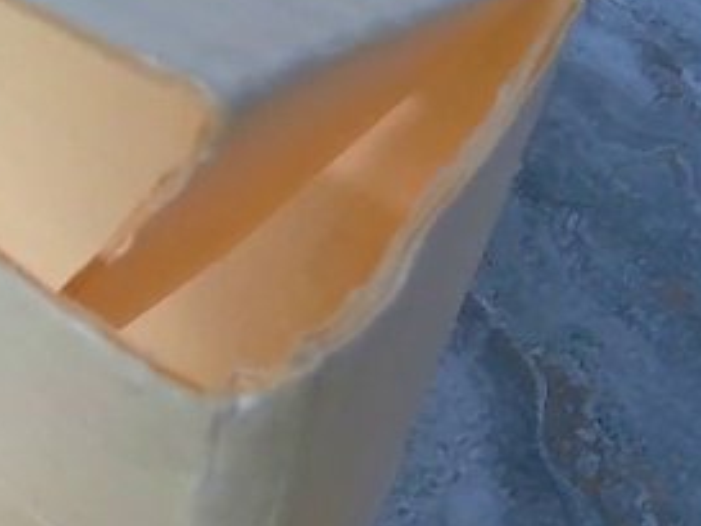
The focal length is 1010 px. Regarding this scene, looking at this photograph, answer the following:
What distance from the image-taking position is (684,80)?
290 millimetres

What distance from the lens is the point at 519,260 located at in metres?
0.26

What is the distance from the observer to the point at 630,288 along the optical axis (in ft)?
0.85

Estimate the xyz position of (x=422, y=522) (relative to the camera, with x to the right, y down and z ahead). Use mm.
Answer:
(16, 58, 232)

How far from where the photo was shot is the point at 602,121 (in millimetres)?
283

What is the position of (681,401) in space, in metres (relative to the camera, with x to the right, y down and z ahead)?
(0.076, 0.032, 0.248)

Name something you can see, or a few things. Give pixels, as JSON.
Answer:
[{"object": "box", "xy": [62, 173]}]

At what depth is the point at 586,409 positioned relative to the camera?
0.808 feet

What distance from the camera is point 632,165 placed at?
0.28 metres

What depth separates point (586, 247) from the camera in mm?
265

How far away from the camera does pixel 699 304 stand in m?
0.26
